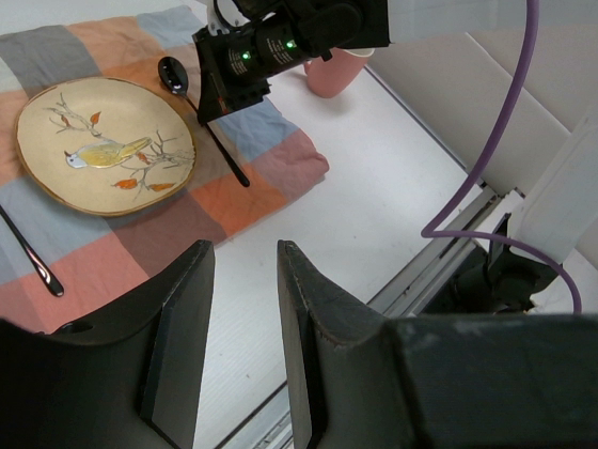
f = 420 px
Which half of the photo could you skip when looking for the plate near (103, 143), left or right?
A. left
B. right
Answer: B.
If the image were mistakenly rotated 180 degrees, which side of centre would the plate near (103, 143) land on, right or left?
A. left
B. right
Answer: B.
